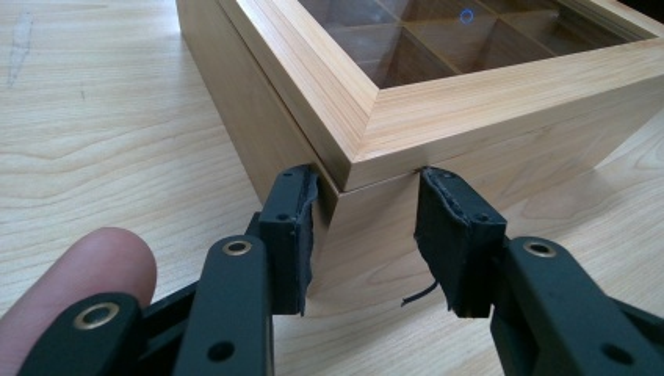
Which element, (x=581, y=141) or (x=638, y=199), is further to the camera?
(x=638, y=199)

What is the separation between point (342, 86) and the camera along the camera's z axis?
9.8cm

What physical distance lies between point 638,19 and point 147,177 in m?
0.289

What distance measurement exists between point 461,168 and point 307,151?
52mm

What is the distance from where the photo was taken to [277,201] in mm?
79

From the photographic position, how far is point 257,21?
0.116 m

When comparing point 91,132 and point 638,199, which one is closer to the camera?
point 91,132

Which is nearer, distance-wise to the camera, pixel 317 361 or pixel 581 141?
pixel 317 361

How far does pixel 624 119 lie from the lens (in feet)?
0.593

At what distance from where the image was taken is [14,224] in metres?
0.145

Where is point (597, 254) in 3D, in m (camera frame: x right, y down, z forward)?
(0.153, 0.038, 0.195)

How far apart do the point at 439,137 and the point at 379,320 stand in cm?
9.2

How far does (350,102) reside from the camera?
94mm

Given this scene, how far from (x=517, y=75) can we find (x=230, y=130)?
0.472 feet

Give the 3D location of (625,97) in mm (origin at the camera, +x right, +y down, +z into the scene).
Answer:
(131, -40, 150)

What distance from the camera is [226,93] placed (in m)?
0.182

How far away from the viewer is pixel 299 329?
14.0cm
